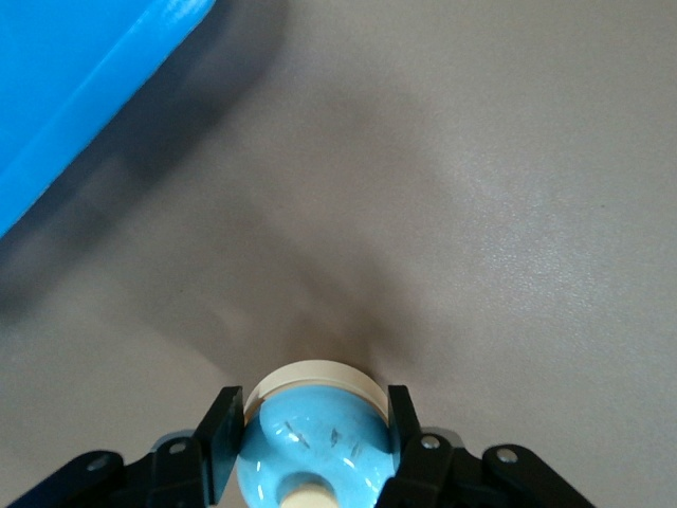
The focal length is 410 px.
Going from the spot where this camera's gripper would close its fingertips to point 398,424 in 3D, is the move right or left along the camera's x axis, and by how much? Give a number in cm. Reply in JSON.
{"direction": "right", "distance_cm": 2.9}

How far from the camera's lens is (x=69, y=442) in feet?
0.669

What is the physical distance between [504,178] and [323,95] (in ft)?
0.250

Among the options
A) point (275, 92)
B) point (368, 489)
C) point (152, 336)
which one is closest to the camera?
point (368, 489)

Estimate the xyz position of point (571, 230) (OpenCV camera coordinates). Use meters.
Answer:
(0.090, -0.010, 0.158)

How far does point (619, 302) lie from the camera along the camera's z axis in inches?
6.41

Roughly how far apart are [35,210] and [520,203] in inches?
8.06

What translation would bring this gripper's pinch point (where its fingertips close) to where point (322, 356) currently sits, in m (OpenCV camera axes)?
(0.002, -0.016, 0.016)

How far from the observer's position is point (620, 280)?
6.34 inches

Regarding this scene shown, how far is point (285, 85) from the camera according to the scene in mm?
156

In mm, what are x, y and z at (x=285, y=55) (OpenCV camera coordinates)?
(-21, -76, 154)

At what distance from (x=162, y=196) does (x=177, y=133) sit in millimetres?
27

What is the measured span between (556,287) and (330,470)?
0.111 metres

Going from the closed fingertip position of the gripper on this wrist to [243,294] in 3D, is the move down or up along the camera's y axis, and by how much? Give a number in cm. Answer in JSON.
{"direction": "up", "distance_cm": 4.3}

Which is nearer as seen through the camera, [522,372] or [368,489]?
[368,489]

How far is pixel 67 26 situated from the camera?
15.6cm

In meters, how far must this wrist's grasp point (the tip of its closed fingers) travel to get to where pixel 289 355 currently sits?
0.027

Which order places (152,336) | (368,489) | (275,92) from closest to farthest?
(368,489) → (275,92) → (152,336)

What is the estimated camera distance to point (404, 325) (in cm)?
17.4

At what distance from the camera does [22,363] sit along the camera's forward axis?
19.6cm

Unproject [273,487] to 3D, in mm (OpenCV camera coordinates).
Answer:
(-22, 75, 132)

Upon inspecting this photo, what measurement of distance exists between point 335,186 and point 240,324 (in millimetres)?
73

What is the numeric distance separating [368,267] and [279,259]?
3.7cm

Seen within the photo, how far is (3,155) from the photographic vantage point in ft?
0.556

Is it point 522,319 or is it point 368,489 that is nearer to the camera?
point 368,489

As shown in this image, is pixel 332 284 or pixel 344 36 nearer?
pixel 344 36

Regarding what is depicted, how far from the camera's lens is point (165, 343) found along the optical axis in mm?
186
